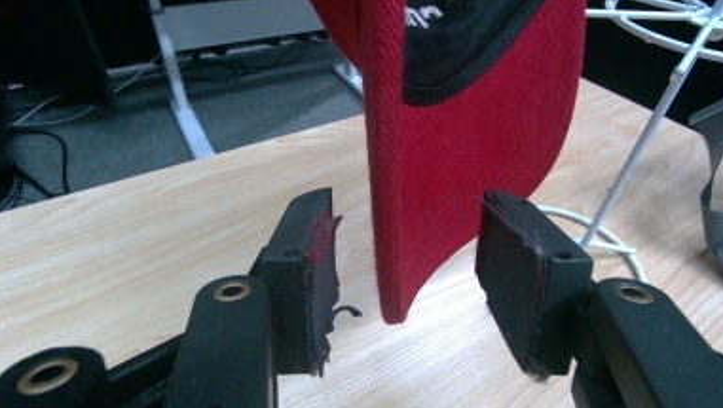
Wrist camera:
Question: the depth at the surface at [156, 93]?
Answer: 1709 mm

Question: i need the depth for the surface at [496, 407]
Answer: 252 mm

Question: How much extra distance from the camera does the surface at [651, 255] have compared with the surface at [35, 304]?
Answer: 63 mm

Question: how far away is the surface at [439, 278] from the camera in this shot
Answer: 327 mm

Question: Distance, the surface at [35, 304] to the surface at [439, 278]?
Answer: 295 mm

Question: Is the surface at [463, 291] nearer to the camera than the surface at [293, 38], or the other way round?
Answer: the surface at [463, 291]

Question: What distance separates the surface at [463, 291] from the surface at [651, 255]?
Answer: 182 mm

